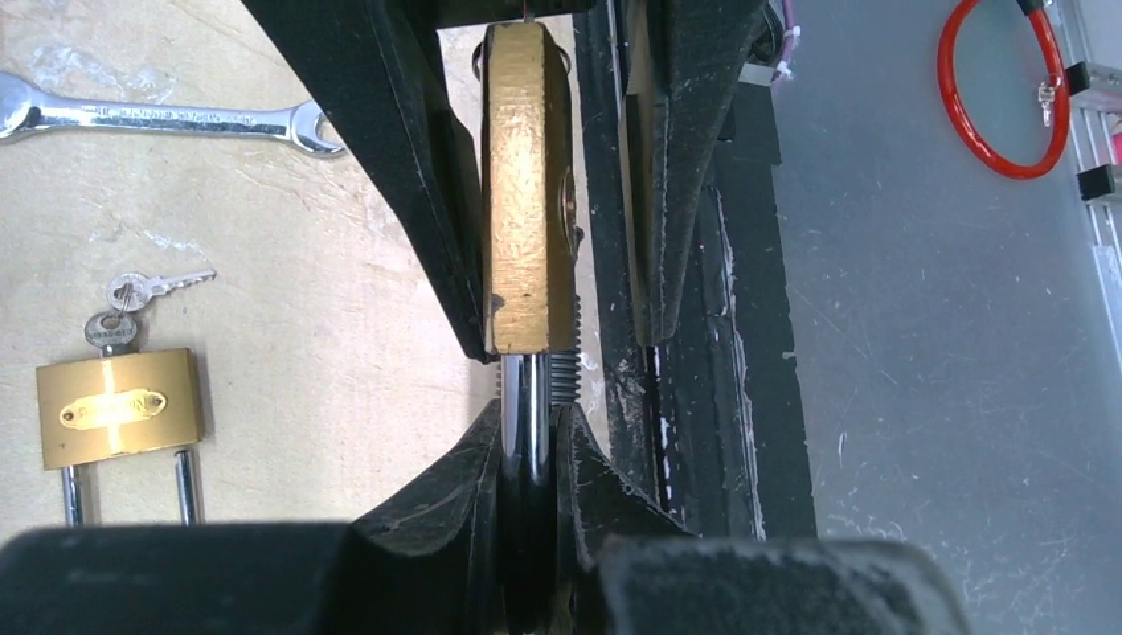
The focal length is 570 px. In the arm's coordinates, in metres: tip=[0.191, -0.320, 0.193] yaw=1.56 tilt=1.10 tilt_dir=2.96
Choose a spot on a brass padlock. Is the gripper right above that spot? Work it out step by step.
Brass padlock: at (118, 400)
Spot straight below the gripper: (451, 436)
Error right in the image: about -0.150 m
Error up in the image: about 0.012 m
Image right, in the arm's axes = (cos(yaw), sin(yaw)) = (cos(1.56), sin(1.56)) = (0.011, 1.000)
Image up, in the arm's axes = (-sin(yaw), cos(yaw)) = (-1.000, 0.011)
Move = error right * image right + error up * image up = -0.150 * (0.011, 1.000) + 0.012 * (-1.000, 0.011) = (-0.014, -0.150) m
Goal = tip + move = (0.191, -0.320) + (-0.014, -0.150) = (0.177, -0.470) m
Distance to move = sqrt((-0.014)^2 + (-0.150)^2) = 0.151 m
Lined up (within 0.02 m)? 0.151 >= 0.02, so no
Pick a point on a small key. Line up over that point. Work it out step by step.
Small key: at (150, 287)
Spot straight below the gripper: (451, 436)
Error right in the image: about -0.151 m
Error up in the image: about 0.067 m
Image right, in the arm's axes = (cos(yaw), sin(yaw)) = (cos(1.56), sin(1.56)) = (0.011, 1.000)
Image up, in the arm's axes = (-sin(yaw), cos(yaw)) = (-1.000, 0.011)
Move = error right * image right + error up * image up = -0.151 * (0.011, 1.000) + 0.067 * (-1.000, 0.011) = (-0.069, -0.150) m
Goal = tip + move = (0.191, -0.320) + (-0.069, -0.150) = (0.122, -0.470) m
Distance to move = sqrt((-0.069)^2 + (-0.150)^2) = 0.165 m
Lined up already (within 0.02 m)? 0.165 >= 0.02, so no
